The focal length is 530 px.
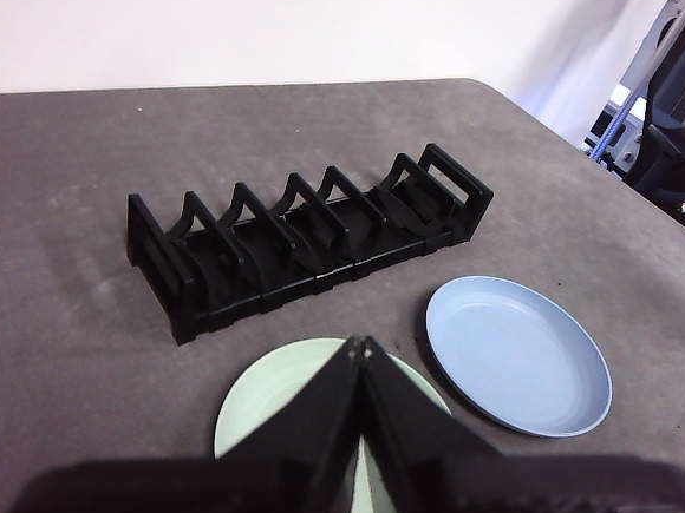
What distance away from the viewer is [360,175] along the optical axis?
749 millimetres

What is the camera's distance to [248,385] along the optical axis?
0.446 m

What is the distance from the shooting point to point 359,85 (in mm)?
963

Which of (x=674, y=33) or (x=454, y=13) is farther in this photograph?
(x=674, y=33)

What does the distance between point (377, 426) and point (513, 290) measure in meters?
0.558

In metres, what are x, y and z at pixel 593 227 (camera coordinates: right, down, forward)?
(0.384, -0.045, 0.811)

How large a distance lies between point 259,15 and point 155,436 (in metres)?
0.627

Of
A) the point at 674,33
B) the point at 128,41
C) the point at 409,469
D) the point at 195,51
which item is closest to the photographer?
the point at 409,469

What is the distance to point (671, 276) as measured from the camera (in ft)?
2.505

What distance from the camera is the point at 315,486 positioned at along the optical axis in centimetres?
7.7

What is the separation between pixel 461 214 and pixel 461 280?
0.363 feet

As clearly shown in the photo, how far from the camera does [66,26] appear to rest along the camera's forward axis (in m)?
0.663

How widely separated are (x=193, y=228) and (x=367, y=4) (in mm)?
549

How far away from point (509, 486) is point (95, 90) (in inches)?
31.46

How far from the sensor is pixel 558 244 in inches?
29.48

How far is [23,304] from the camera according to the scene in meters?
0.462

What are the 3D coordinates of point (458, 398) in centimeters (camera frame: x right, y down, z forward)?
(11.0, 13.4, 50.8)

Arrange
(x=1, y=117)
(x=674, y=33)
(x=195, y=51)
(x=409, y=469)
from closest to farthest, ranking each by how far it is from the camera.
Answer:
(x=409, y=469)
(x=1, y=117)
(x=195, y=51)
(x=674, y=33)

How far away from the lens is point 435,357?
51.9cm

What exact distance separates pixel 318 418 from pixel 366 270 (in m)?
0.504

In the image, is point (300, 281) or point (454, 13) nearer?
point (300, 281)

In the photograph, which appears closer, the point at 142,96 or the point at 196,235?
the point at 196,235

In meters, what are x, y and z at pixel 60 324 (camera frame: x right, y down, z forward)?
(-0.234, 0.057, 0.457)
